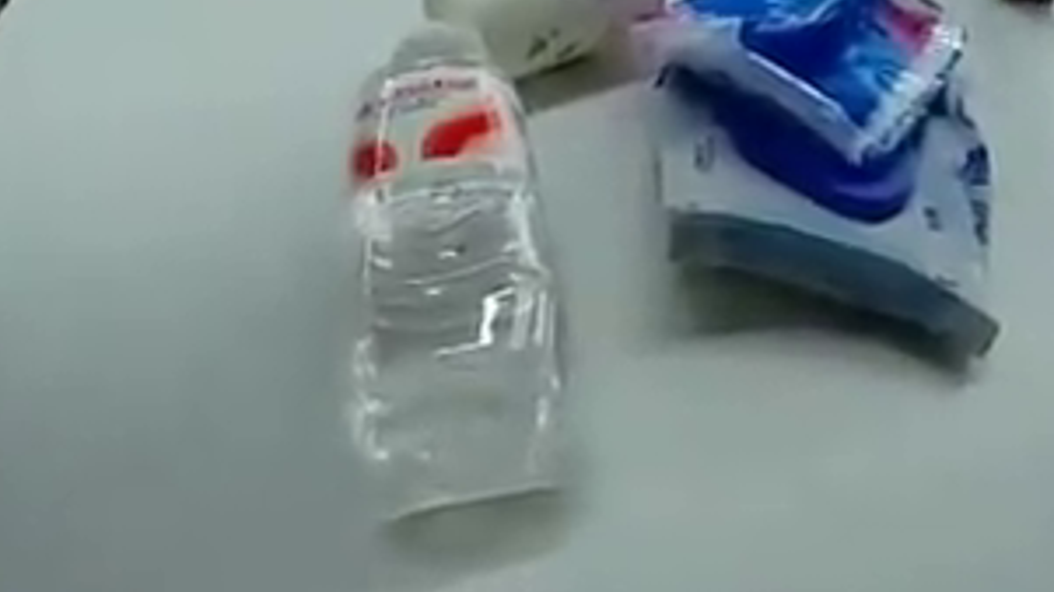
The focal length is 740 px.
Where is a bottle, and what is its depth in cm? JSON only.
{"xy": [453, 373], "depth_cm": 17.6}
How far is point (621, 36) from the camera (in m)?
0.315
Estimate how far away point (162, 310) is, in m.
0.244
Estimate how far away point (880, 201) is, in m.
0.217
